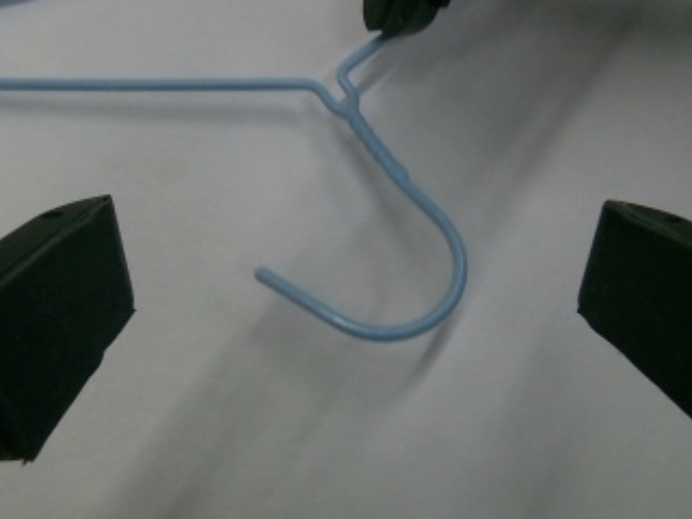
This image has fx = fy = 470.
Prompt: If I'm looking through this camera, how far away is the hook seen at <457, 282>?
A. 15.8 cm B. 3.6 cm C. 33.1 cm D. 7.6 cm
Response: A. 15.8 cm

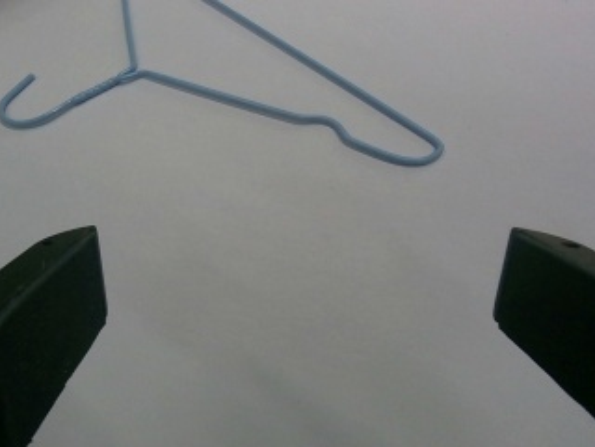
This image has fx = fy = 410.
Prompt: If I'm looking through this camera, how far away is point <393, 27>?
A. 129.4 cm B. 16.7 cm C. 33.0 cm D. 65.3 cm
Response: C. 33.0 cm

